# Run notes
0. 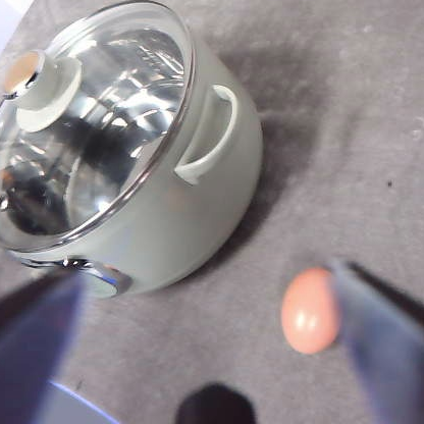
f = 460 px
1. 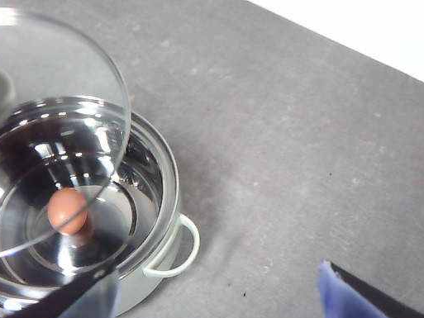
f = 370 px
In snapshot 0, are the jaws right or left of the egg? left
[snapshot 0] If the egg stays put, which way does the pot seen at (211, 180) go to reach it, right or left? right
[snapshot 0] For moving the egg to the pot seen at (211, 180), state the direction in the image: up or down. up
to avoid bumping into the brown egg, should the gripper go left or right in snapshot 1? right
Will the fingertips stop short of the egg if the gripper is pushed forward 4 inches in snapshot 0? yes
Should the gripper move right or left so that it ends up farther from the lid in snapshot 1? right
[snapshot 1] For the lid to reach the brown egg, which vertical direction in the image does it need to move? down
